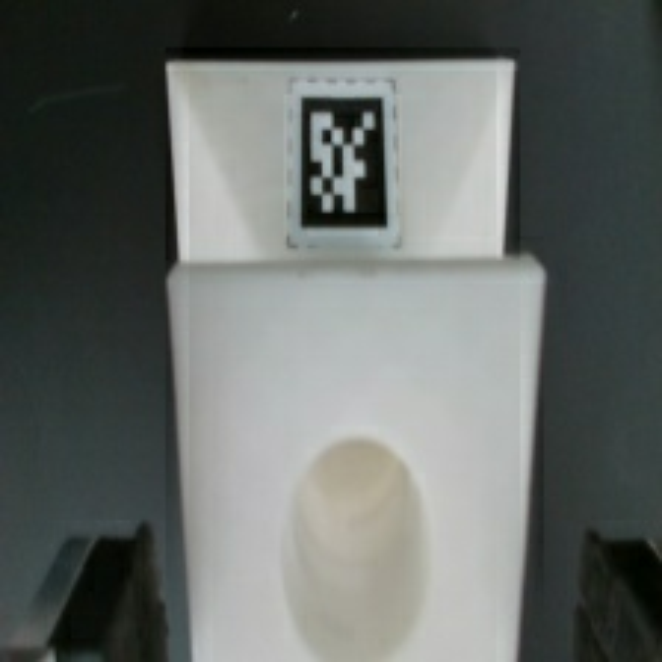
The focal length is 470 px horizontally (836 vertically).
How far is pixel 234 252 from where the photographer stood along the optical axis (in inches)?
5.08

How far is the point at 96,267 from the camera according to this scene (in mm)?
135

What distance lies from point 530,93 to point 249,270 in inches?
3.73

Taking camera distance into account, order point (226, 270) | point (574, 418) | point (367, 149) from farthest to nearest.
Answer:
1. point (574, 418)
2. point (367, 149)
3. point (226, 270)

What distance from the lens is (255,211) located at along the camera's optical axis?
0.418 ft

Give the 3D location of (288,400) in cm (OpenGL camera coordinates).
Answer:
(-0.8, -0.7, -7.4)

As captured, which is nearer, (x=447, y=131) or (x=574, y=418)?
(x=447, y=131)

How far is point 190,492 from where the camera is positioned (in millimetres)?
76

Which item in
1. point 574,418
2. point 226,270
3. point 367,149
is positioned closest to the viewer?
point 226,270

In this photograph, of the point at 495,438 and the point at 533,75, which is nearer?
the point at 495,438

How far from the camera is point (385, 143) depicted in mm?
119

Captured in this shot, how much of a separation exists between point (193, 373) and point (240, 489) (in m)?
0.01

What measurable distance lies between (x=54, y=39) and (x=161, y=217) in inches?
1.45

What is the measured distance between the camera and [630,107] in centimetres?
13.2

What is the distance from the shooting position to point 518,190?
0.13 m

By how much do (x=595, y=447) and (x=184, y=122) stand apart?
0.447 ft

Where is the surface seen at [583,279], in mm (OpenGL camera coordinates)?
(74, 8, -140)

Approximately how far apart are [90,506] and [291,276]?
0.11 metres

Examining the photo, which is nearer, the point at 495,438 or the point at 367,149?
the point at 495,438

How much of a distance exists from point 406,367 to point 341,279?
13 millimetres

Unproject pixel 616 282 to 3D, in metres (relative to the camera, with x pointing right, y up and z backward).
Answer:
(0.084, 0.007, -0.140)

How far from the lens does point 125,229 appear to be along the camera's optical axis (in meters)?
0.13

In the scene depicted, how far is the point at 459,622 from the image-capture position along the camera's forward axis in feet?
0.27
